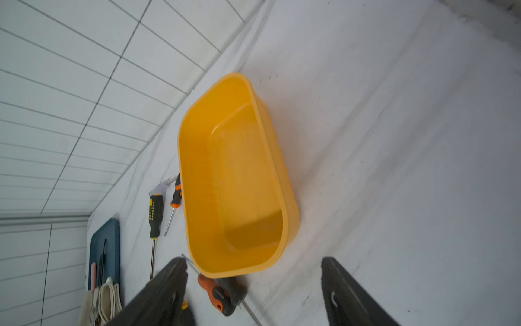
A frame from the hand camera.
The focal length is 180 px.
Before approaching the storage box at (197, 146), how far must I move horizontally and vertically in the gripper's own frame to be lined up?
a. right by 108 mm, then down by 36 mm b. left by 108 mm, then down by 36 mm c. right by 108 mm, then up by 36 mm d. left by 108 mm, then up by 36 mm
b

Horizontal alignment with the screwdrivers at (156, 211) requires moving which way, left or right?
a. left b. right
a

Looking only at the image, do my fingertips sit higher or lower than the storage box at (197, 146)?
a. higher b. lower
b

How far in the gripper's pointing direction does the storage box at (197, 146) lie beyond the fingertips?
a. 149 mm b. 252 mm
b

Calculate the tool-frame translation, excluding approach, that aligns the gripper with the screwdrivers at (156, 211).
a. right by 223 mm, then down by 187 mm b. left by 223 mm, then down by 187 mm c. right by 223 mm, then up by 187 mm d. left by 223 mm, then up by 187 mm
b

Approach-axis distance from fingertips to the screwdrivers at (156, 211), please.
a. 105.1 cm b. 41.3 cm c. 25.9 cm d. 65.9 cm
c

